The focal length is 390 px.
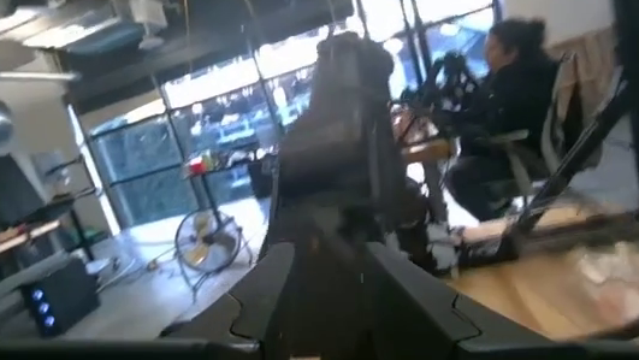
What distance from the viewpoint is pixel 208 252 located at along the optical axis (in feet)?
11.543

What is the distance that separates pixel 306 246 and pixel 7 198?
429.4 centimetres

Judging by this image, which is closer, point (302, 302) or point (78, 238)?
point (302, 302)

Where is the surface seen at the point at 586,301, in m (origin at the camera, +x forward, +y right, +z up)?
(0.510, 0.342, -0.156)

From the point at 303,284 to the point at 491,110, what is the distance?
6.476ft

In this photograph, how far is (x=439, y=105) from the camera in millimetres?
2077

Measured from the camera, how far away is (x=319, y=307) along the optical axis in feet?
0.631

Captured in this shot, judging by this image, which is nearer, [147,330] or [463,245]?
[463,245]

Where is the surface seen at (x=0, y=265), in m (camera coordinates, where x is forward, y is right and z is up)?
(3.213, -2.784, -0.746)

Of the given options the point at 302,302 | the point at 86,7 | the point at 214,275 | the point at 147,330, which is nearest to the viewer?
the point at 302,302

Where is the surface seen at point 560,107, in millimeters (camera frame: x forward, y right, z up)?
(1885, 1131, 340)

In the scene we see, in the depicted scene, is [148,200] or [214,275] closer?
[214,275]

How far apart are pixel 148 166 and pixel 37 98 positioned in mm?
1531

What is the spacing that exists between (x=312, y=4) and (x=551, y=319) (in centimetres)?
438.1

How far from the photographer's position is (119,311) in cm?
329.7

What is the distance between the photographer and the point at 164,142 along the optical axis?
16.138ft

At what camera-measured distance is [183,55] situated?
15.271ft

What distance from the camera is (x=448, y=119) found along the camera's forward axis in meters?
2.064

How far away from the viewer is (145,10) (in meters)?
4.263

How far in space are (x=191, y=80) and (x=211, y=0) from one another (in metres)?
0.941

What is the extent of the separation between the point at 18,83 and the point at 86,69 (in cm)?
77.7

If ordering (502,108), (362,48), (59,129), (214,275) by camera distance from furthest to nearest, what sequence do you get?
1. (59,129)
2. (214,275)
3. (502,108)
4. (362,48)

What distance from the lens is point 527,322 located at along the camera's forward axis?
1.646 ft
